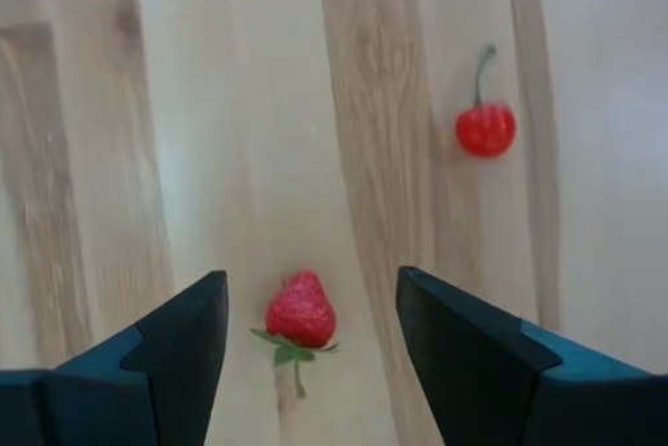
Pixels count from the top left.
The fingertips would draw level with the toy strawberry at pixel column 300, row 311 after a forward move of 71 mm.
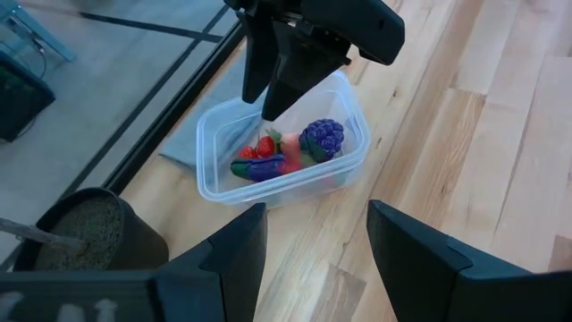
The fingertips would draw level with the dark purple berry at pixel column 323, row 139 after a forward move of 217 mm.
